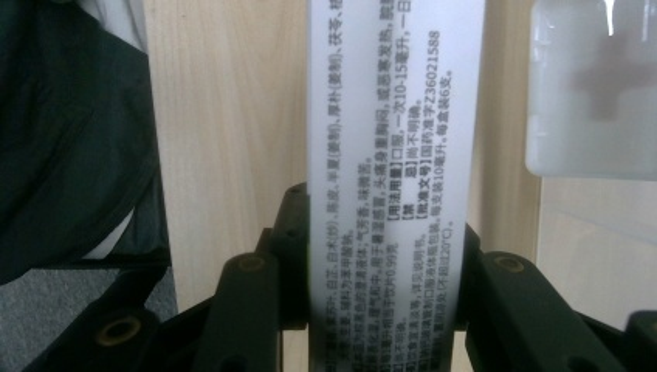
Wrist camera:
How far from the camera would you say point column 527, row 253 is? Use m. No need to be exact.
0.21 meters
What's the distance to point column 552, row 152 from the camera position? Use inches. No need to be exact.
5 inches
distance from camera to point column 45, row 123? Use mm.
245 millimeters
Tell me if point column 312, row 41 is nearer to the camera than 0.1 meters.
yes
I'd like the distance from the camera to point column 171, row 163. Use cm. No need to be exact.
19 centimeters
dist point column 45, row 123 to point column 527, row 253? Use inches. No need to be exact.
14 inches
